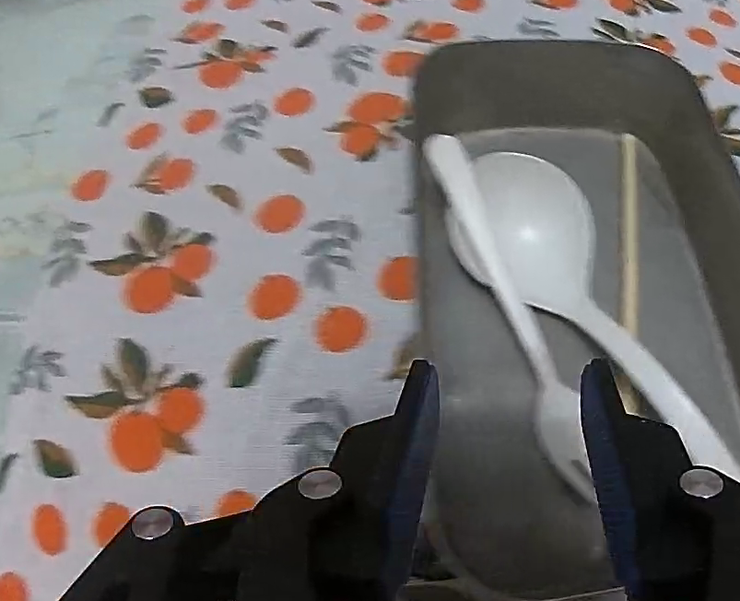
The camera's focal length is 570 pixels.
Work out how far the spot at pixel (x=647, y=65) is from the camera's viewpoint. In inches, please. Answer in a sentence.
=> The spot at pixel (x=647, y=65) appears at a camera distance of 8.4 inches.
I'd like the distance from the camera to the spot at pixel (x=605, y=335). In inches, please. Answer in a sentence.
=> The estimated depth of the spot at pixel (x=605, y=335) from the camera is 7.5 inches.
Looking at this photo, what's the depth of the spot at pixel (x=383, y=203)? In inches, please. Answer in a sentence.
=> The camera depth at the spot at pixel (x=383, y=203) is 9.8 inches.
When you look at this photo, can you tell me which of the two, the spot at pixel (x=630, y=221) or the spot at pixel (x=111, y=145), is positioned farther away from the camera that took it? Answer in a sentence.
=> Of the spot at pixel (x=630, y=221) and the spot at pixel (x=111, y=145), the one with the larger depth is the spot at pixel (x=111, y=145).
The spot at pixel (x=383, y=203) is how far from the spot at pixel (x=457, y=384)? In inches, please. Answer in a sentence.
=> The Euclidean distance from the spot at pixel (x=457, y=384) to the spot at pixel (x=383, y=203) measures 3.6 inches.
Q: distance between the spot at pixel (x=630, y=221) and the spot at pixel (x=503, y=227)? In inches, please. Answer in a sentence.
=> A straight line from the spot at pixel (x=630, y=221) to the spot at pixel (x=503, y=227) would be 2.5 inches long.
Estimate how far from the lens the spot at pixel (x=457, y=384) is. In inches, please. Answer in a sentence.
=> The camera's distance to the spot at pixel (x=457, y=384) comes out to 8.0 inches.
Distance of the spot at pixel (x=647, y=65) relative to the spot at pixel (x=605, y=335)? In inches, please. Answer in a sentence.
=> The spot at pixel (x=647, y=65) lies at a distance from the spot at pixel (x=605, y=335) of about 4.9 inches.
